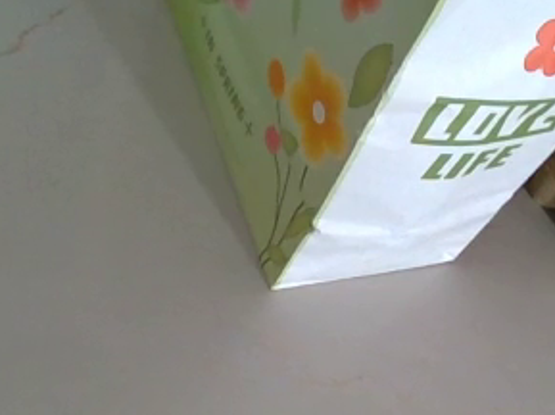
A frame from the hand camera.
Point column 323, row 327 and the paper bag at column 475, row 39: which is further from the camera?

Point column 323, row 327, I'd say.

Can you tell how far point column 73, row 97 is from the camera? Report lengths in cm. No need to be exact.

About 39cm.

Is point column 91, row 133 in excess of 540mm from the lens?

No.

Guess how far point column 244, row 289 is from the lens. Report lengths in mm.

I'd say 355mm.

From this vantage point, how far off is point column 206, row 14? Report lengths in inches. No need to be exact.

Its depth is about 16in.

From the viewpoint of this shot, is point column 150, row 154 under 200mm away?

No.

